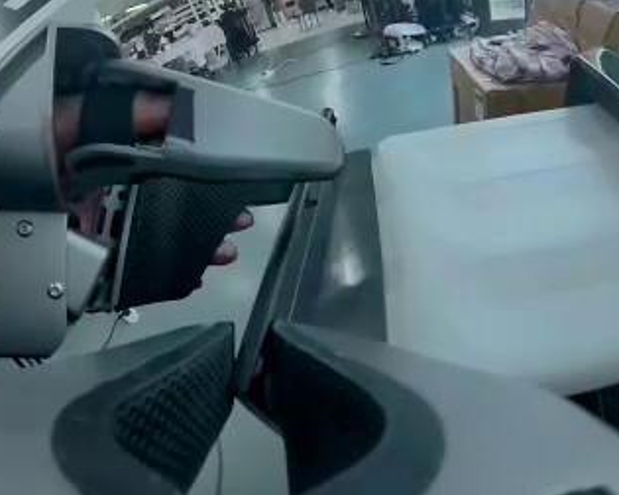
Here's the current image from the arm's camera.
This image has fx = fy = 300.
Which is closer: the point at (388, 36), the point at (287, 87)? -> the point at (388, 36)
Which is closer: the point at (423, 16), the point at (195, 213)? -> the point at (195, 213)
Which is closer: the point at (519, 69), the point at (409, 93)? -> the point at (519, 69)
The point at (466, 22): more than 1.1 meters from the lens or not? -> yes
Measure how far the point at (287, 87) and the point at (423, 16) are from each other. Answer in m. Round it. -> 1.5 meters
Determine the distance from the point at (466, 22) to the point at (195, 213). Answer in m. Round it. -> 3.1 meters
Judging from the image, how far is the point at (388, 36) from the point at (519, 69)? Answer in m. Round it. -> 2.2 meters
